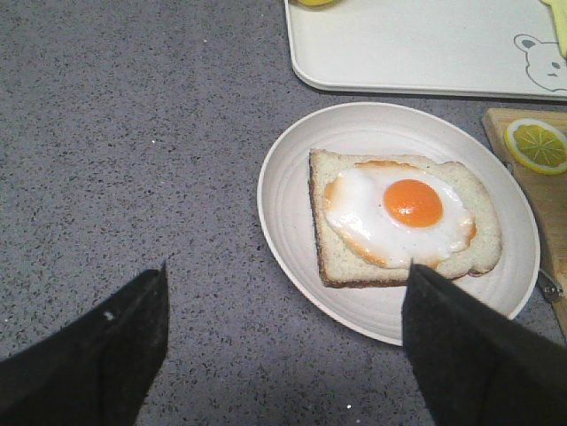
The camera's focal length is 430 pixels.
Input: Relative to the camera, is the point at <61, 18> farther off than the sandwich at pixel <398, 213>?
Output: Yes
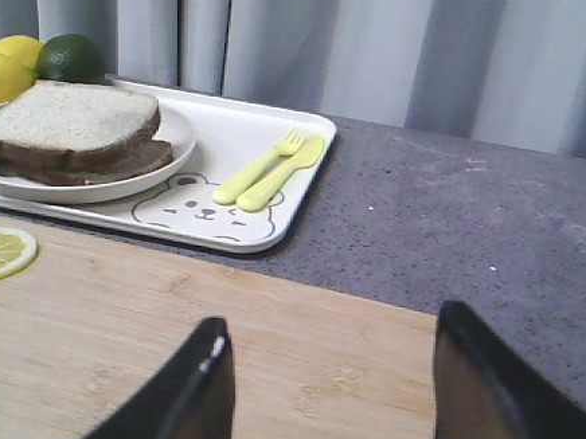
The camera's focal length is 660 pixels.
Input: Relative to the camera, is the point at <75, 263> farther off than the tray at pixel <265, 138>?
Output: No
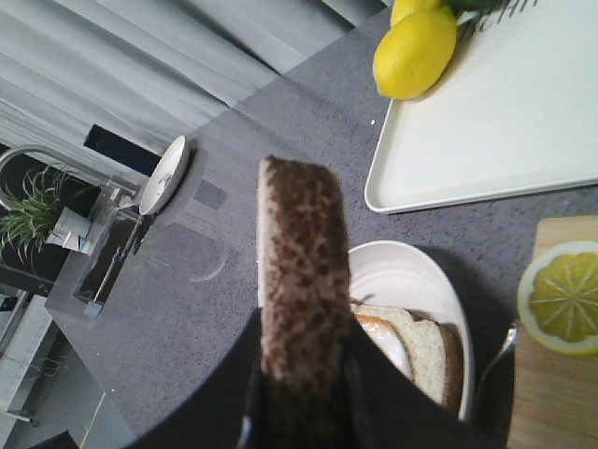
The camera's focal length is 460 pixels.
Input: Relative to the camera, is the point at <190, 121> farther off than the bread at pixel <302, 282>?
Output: Yes
